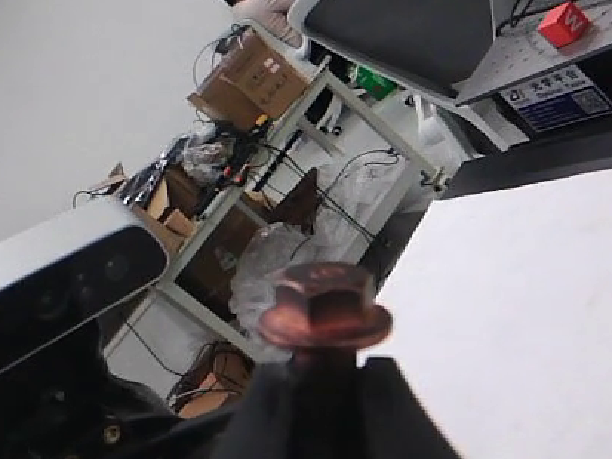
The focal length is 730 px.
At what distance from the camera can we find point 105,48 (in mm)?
3920

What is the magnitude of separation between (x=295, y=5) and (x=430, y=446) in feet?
4.438

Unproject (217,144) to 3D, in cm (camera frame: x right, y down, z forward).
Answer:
(-32.4, -31.2, 265.1)

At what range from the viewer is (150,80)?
397.0 centimetres

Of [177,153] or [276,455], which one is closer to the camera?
[276,455]

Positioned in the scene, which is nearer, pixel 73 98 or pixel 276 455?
pixel 276 455

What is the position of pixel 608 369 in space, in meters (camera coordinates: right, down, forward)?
(0.200, 0.092, 0.485)

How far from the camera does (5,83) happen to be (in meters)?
3.711

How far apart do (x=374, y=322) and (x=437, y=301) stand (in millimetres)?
642

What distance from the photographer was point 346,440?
10.5 cm

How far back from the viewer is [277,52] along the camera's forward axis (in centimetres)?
266.2

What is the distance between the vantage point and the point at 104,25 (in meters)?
3.935

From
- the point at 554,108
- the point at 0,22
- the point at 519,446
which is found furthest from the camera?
the point at 0,22

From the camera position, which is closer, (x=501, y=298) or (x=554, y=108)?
(x=501, y=298)

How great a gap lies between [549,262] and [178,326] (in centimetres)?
227.8

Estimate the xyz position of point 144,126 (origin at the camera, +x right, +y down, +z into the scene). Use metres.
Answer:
(-0.867, -0.555, 3.916)

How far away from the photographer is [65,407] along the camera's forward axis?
22.6 cm

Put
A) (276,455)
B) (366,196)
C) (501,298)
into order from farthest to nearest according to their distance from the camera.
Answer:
(366,196) > (501,298) > (276,455)

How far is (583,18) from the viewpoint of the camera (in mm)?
723

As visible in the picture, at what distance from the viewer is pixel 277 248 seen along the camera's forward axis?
2.833m

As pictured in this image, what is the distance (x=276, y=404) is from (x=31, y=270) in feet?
0.403

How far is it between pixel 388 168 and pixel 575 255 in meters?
2.171

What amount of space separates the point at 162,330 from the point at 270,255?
0.492 metres
